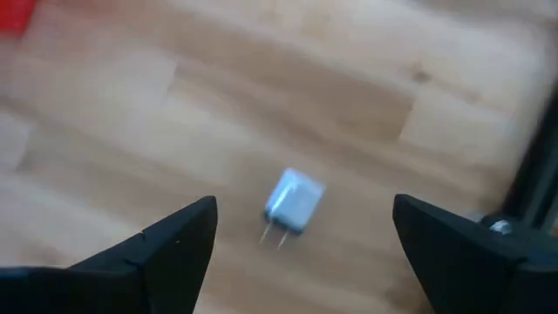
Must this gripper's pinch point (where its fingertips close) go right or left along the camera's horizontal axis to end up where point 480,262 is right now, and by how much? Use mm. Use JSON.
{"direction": "right", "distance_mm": 37}

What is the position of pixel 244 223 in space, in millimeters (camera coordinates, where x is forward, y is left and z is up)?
(214, 30, -51)

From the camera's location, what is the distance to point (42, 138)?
217mm

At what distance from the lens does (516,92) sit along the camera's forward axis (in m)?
0.202

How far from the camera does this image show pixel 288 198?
18.8cm

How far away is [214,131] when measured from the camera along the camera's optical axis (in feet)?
0.694

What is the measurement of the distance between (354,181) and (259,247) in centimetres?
8.7

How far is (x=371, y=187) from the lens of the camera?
208mm

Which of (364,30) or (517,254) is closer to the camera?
(517,254)

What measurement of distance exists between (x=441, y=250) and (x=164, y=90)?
204mm

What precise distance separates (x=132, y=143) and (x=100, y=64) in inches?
2.56

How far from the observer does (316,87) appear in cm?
20.8

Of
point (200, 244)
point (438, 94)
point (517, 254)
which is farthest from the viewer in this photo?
point (438, 94)

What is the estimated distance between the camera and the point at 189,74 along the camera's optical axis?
0.691 ft

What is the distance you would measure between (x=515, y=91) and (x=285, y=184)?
0.180 meters

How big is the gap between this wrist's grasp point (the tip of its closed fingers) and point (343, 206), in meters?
0.107

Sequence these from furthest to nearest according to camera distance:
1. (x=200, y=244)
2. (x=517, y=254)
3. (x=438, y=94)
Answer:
(x=438, y=94) > (x=200, y=244) > (x=517, y=254)

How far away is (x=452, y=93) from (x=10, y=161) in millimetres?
342

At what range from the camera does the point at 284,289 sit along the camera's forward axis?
0.704ft

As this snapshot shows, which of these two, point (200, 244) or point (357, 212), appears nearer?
point (200, 244)

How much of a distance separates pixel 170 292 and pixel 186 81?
0.173 meters

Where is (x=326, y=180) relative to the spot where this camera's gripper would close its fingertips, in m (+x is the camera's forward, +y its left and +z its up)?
(0.100, -0.021, 0.001)

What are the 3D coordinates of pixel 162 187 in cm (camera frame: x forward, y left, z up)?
(21.5, 9.3, -2.3)

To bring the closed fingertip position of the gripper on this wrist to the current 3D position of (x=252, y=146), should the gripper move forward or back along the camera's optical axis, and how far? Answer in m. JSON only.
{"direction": "forward", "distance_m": 0.102}

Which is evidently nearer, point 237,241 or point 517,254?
point 517,254

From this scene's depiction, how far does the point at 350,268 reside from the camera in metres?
0.212

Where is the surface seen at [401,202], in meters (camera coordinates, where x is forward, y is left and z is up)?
(0.101, -0.042, -0.017)
